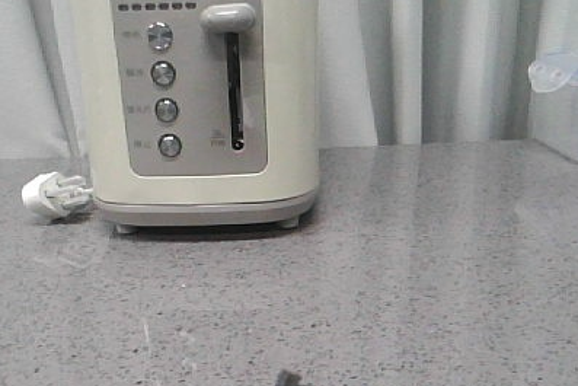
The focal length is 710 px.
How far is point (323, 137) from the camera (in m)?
0.68
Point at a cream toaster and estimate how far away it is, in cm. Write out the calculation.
Pixel: (206, 91)
Opposite edges: (83, 92), (315, 92)
Size in the image = 315 - 83 = 232 px
Real size ≈ 13.7 cm
Distance = focal length * real size / size in the image = 710 * 13.7 / 232 = 41.9 cm
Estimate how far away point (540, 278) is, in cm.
38.3
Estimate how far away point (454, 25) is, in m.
0.66
